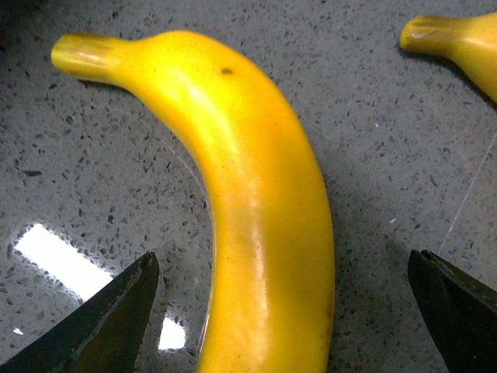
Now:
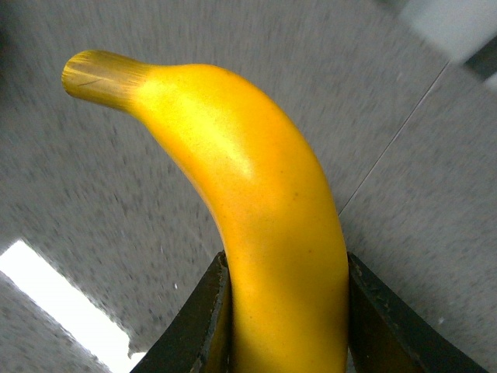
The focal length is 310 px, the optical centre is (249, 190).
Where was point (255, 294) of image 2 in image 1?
moved
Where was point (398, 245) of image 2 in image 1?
out of view
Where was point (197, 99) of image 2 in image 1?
moved
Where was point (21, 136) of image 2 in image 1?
out of view
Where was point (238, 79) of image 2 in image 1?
moved
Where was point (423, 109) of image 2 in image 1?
out of view
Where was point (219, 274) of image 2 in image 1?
on the gripper
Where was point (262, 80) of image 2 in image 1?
out of view
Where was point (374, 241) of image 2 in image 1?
out of view
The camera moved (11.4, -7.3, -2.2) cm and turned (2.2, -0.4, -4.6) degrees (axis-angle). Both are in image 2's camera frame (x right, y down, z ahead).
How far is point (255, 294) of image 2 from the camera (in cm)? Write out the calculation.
Same point in image 1: it moved, so can't triangulate
Depth: about 7.7 cm
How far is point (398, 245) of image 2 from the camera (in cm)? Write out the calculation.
Same point in image 1: out of view, so can't triangulate
Depth: about 19.4 cm
